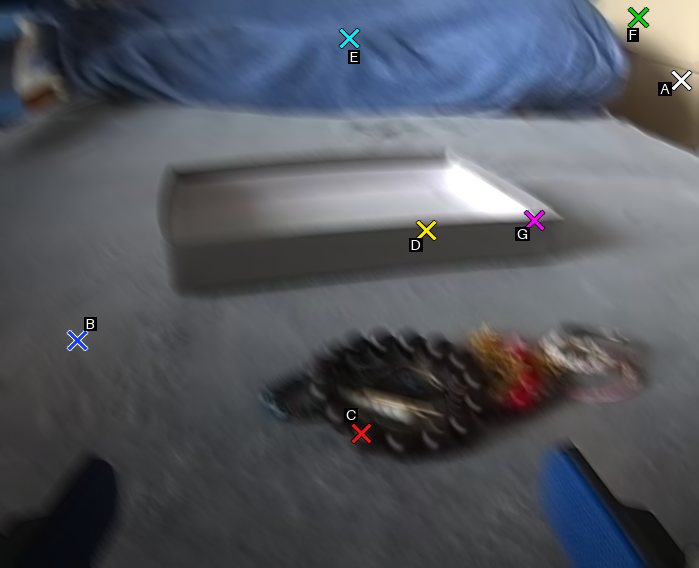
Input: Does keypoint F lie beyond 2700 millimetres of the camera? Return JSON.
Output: {"estimate": false}
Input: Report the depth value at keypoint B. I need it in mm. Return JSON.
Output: {"estimate_mm": 279}
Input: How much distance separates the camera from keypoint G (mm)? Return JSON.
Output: {"estimate_mm": 376}
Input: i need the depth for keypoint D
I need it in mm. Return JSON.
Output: {"estimate_mm": 352}
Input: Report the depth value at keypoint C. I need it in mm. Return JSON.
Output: {"estimate_mm": 217}
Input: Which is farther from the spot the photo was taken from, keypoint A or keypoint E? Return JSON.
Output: {"estimate": "keypoint A"}
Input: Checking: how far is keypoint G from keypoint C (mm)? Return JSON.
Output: {"estimate_mm": 236}
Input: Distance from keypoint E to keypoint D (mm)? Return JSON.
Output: {"estimate_mm": 859}
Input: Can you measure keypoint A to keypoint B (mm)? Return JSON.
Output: {"estimate_mm": 1886}
